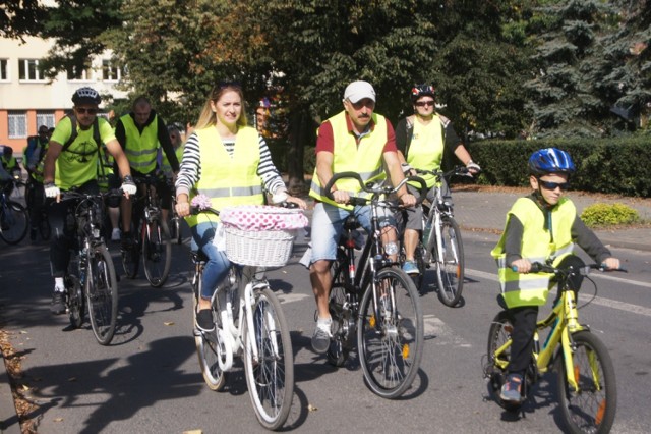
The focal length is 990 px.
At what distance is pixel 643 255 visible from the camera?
1392 centimetres

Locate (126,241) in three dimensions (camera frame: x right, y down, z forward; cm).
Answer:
(-225, 28, 1118)

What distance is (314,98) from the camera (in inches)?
1051

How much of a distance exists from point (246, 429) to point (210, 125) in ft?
6.48

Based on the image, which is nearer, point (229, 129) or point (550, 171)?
point (550, 171)

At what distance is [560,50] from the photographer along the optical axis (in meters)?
33.8

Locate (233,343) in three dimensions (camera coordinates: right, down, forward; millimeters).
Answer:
(-554, 763, 5949)

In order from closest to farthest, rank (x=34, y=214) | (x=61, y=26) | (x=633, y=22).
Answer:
(x=34, y=214)
(x=633, y=22)
(x=61, y=26)

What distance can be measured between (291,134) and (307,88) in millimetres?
6989

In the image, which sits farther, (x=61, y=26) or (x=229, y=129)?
(x=61, y=26)

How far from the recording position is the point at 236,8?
27719mm

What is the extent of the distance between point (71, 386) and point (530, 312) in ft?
10.5

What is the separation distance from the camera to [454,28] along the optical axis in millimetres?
31328

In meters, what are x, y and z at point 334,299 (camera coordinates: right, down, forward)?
(0.06, 0.56, 6.77)

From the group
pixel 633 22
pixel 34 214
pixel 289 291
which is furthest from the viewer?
pixel 633 22

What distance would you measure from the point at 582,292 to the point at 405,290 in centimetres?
465

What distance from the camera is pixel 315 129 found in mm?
45000

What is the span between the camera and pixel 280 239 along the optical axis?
538cm

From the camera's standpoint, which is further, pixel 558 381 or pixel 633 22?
pixel 633 22

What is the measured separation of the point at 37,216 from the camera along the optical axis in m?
16.7

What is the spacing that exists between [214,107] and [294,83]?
2353cm

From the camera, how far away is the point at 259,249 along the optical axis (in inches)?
212

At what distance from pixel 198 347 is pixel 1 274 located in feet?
22.8
